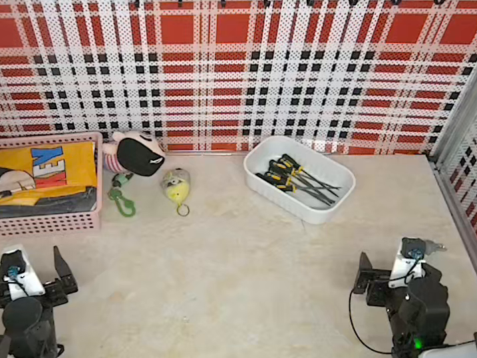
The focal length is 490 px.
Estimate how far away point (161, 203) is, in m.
1.144
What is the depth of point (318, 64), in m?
1.096
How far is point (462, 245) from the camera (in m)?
1.076
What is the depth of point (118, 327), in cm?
94.7
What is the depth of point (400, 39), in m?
1.039
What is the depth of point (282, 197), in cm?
109.2
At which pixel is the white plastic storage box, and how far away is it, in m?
(311, 184), 1.179 m
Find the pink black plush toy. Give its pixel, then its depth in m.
(127, 152), 1.095 m
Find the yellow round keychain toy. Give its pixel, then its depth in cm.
(175, 181), 112.5 cm
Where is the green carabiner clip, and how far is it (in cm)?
(128, 207), 113.6 cm
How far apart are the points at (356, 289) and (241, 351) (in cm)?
24.1
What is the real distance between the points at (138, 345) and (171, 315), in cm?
9.0
